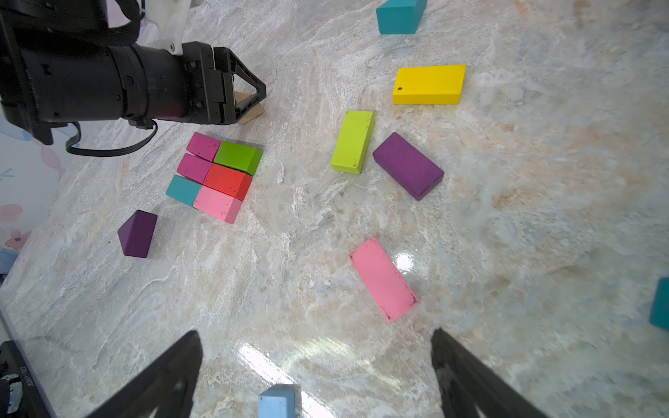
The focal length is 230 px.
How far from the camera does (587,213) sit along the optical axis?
16.9 centimetres

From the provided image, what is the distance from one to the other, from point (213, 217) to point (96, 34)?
18.5 centimetres

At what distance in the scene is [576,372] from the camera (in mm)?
150

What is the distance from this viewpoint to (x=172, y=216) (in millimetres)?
327

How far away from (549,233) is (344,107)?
21.3 cm

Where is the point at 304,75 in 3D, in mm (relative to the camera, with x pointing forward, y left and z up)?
(309, 21, 165)

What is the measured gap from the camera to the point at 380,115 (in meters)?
0.251

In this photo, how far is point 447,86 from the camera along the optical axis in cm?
21.7

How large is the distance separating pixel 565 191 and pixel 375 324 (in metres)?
0.175

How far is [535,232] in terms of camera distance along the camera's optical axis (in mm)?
177

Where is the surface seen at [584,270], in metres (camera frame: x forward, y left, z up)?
(0.161, -0.183, -0.039)

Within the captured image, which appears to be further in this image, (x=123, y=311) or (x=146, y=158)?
(x=146, y=158)

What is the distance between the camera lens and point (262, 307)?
0.791ft

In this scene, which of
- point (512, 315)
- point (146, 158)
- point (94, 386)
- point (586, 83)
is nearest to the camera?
point (512, 315)

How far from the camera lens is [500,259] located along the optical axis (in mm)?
180

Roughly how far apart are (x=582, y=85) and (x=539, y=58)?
1.58 inches

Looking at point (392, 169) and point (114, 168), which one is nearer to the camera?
point (392, 169)
